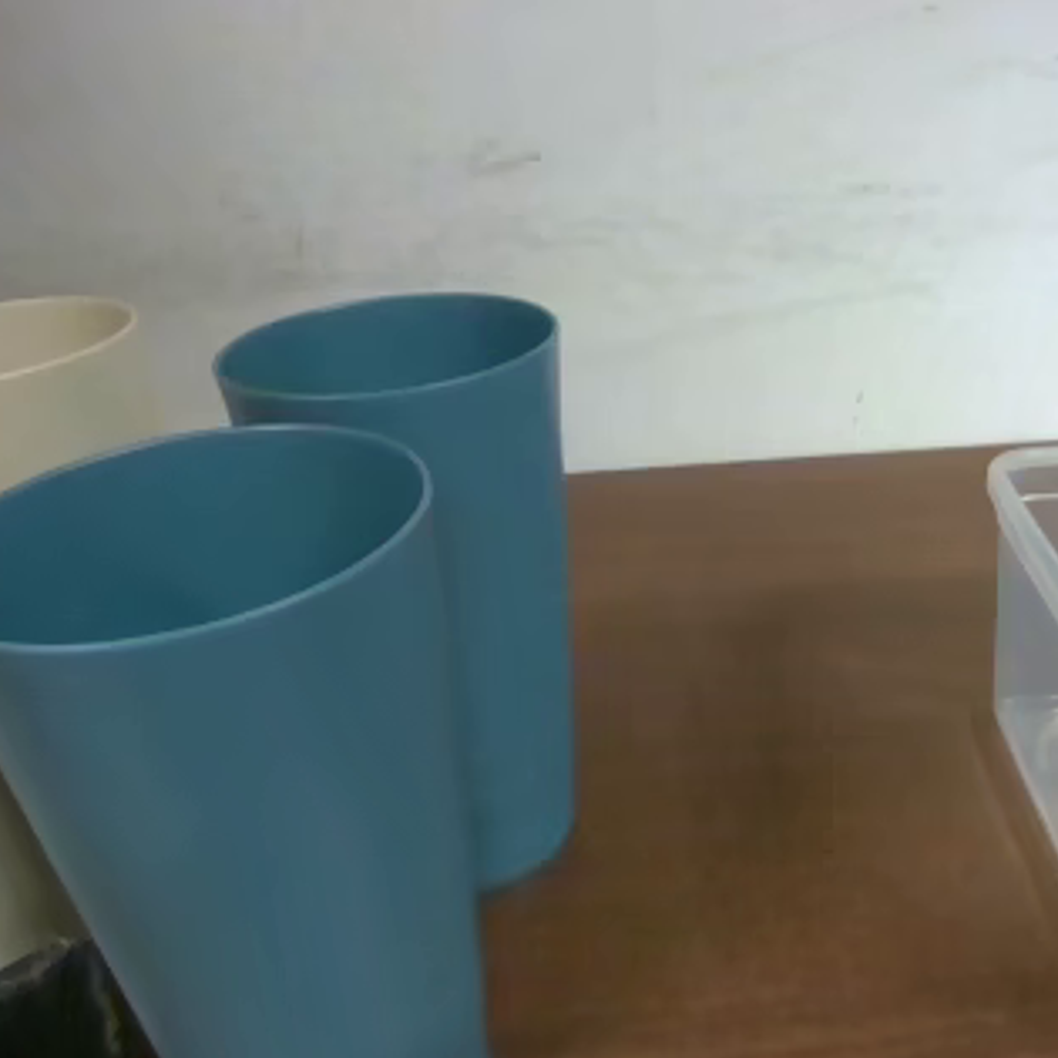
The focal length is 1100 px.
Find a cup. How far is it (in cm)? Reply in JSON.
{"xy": [233, 656], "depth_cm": 17.1}
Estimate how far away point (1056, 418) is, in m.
0.64
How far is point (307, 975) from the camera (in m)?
0.21
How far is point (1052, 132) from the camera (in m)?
0.56
